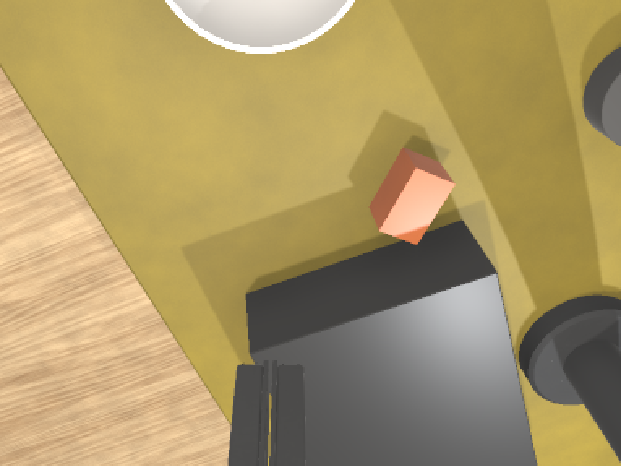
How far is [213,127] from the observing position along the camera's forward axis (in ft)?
1.204

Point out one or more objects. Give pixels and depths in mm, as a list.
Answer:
- block (411, 195): 370 mm
- box (404, 385): 402 mm

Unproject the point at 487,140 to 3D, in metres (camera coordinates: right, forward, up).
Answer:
(0.106, 0.393, 0.055)

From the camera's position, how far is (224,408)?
477 mm

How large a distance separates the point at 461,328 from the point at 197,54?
0.217 meters

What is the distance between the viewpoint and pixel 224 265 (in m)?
0.414

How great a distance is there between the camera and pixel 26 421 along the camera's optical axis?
4.489 feet

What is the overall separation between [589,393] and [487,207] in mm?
144

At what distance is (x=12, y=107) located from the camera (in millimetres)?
1030

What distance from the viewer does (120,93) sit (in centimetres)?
35.1

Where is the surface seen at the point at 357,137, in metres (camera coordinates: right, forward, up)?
(0.027, 0.381, 0.056)

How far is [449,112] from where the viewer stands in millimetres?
381

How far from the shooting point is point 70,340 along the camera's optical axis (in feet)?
4.181
